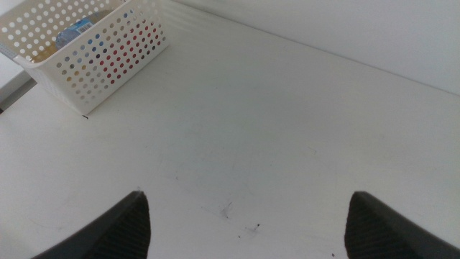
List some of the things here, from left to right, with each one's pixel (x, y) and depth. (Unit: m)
blue plastic package: [65, 37]; 0.580 m
white plastic basket: [84, 73]; 0.544 m

